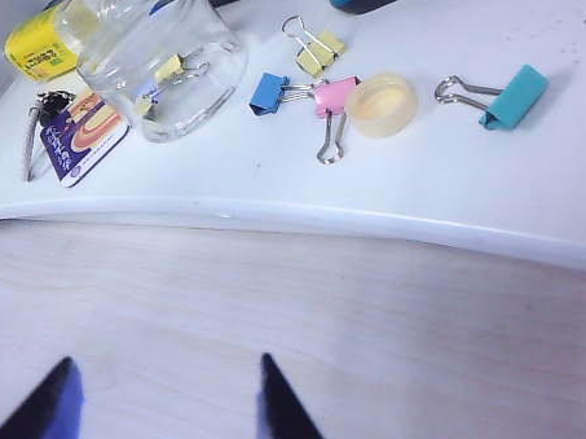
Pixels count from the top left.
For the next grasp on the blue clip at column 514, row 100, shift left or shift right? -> right
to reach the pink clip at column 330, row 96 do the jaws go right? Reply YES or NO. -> YES
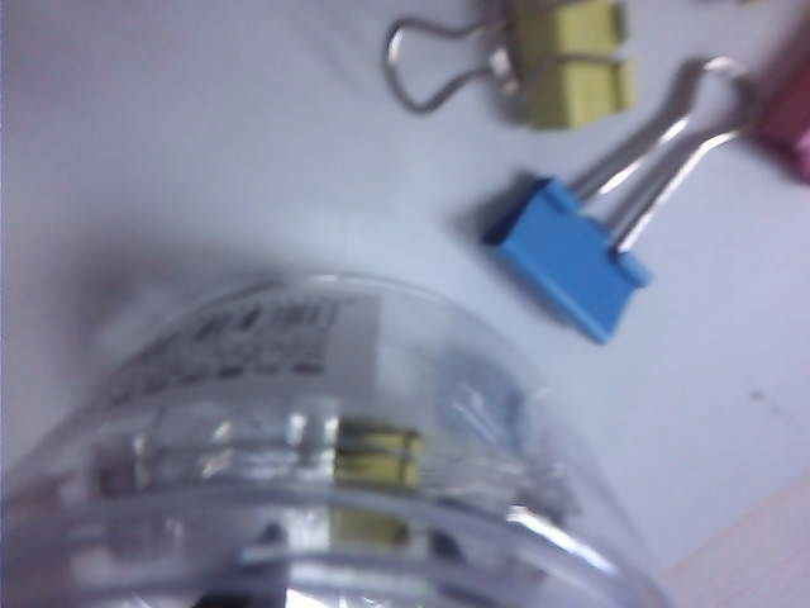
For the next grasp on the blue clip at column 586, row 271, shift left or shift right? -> right
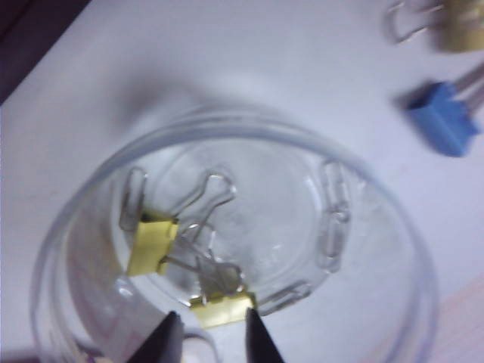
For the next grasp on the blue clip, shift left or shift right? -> right
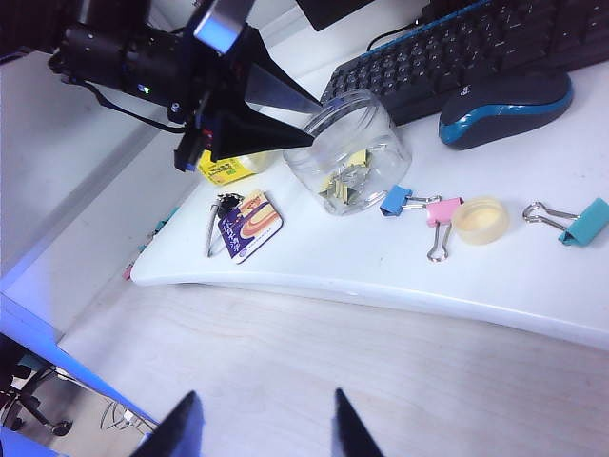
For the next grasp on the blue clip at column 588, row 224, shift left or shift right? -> right
